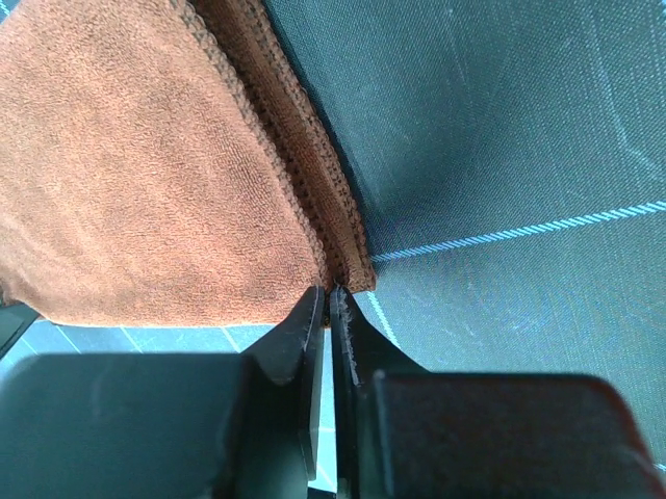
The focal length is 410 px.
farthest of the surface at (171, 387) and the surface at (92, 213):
The surface at (92, 213)
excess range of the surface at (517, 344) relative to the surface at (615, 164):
4.4 cm
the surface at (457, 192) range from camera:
12.8 cm
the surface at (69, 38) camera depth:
14.1 cm
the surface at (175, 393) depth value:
3.3 cm
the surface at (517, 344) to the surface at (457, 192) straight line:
6.4 cm
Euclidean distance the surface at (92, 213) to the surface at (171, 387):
20.2 cm
